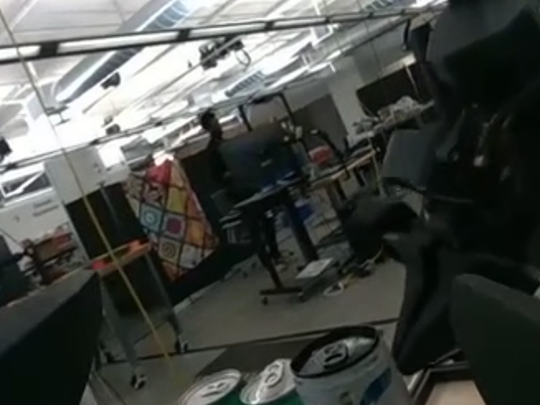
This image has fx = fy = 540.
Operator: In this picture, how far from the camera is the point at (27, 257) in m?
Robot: 3.42
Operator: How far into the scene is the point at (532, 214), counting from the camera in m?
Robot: 0.32
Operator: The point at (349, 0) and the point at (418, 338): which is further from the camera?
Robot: point at (349, 0)
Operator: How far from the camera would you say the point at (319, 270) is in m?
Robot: 4.52
